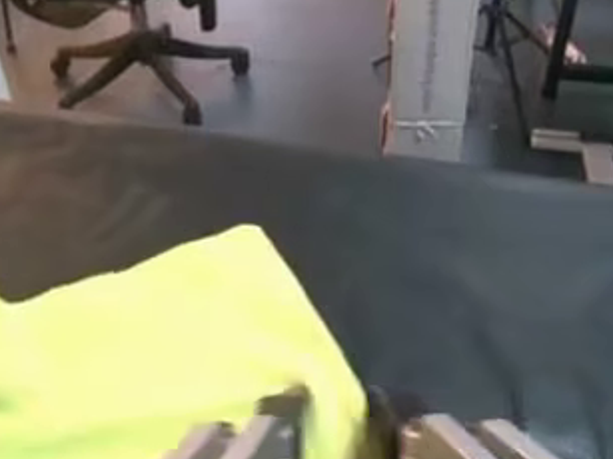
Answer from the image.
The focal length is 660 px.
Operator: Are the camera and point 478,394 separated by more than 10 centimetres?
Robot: yes
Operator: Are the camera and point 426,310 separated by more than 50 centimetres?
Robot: no
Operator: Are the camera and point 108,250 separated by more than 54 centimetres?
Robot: no
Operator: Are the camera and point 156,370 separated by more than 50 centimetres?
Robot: no
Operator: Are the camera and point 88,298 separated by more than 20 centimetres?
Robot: yes
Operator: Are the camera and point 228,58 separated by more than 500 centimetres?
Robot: no
